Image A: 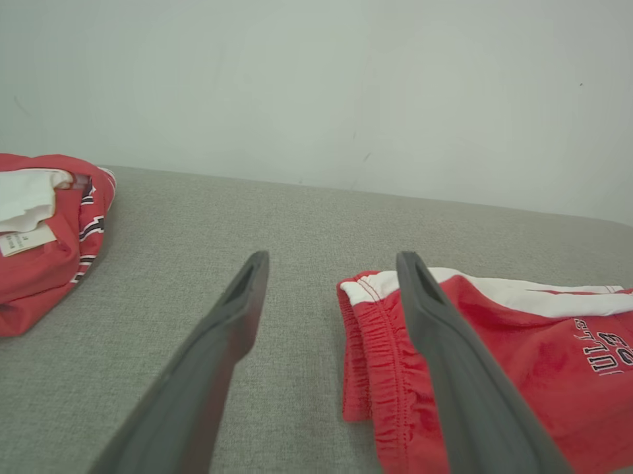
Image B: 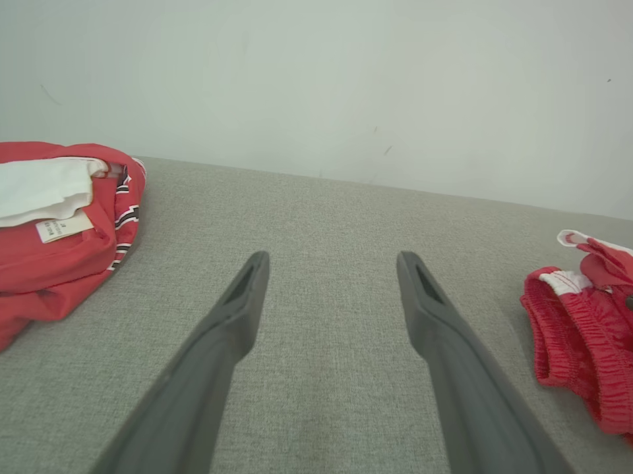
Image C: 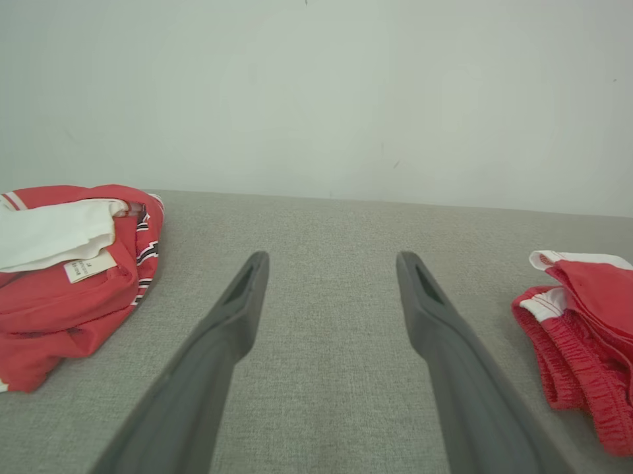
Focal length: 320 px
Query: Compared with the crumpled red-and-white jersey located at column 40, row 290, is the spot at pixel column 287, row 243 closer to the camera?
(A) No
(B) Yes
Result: A
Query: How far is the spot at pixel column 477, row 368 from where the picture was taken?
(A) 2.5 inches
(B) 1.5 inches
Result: A
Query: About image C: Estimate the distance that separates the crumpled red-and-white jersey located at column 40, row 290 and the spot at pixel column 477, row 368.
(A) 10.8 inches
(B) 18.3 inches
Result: A
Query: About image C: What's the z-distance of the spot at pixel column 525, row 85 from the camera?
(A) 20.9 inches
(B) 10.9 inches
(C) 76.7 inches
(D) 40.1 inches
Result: A
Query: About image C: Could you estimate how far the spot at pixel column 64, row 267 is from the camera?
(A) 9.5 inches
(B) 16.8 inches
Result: A
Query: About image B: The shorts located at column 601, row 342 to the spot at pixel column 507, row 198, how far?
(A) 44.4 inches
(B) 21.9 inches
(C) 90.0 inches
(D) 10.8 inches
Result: B
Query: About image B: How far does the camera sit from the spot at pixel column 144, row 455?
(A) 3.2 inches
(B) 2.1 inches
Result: B
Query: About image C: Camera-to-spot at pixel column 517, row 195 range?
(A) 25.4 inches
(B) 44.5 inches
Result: A
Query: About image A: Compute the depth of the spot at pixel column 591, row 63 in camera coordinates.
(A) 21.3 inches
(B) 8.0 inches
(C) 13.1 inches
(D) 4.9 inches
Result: A
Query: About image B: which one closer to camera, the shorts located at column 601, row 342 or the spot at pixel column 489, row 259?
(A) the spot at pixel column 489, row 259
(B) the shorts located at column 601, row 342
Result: B
